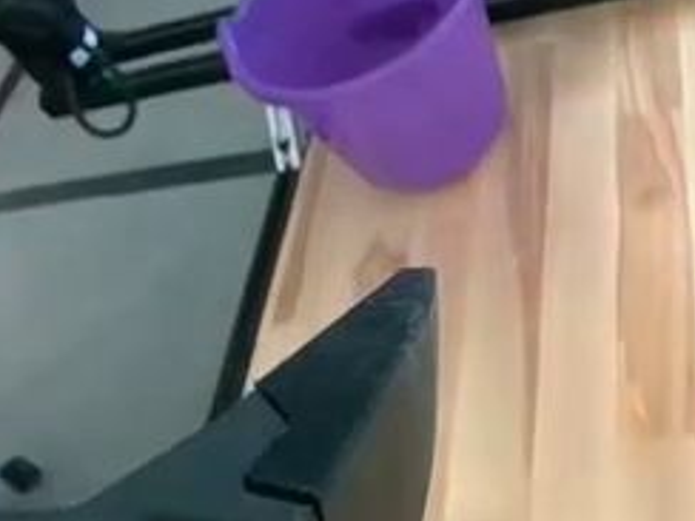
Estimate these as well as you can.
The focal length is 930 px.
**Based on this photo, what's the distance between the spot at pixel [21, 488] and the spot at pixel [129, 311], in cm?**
36.5 centimeters.

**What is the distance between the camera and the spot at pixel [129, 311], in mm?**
1950 millimeters.

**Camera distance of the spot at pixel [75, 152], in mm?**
2362 millimeters.

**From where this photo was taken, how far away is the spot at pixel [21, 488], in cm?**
180.1 centimeters.

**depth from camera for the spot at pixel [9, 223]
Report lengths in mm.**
2322 millimeters.

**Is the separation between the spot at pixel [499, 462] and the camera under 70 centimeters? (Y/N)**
Y.

